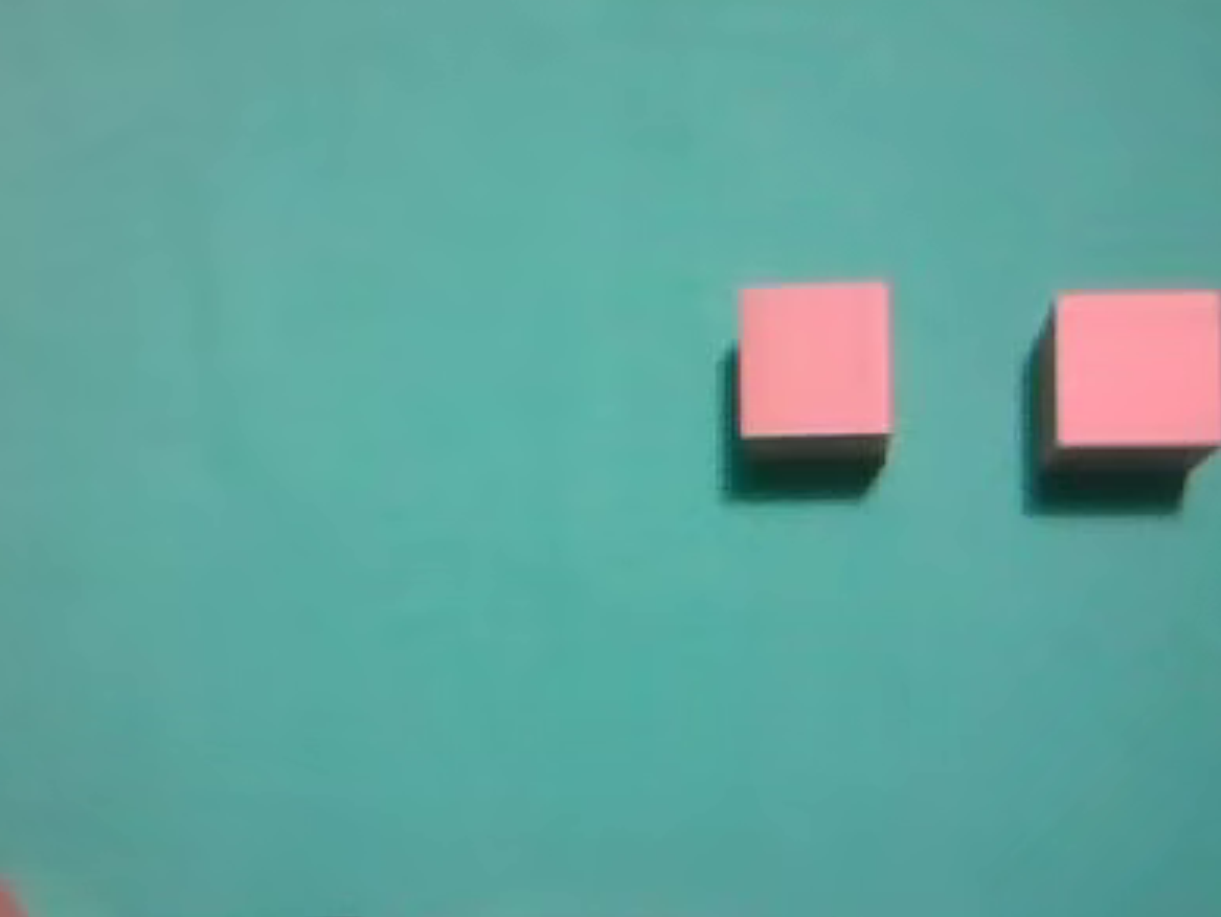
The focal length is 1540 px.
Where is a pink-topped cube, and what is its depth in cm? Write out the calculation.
Pixel: (814, 375)
Opposite edges: (816, 284), (816, 456)
Apparent size = 456 - 284 = 172 px
Physical size ~ 3.4 cm
Depth = focal length * physical size / apparent size = 1540 * 3.4 / 172 = 30.4 cm
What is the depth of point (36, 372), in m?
0.37
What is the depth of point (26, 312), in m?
0.37
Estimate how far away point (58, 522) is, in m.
0.36
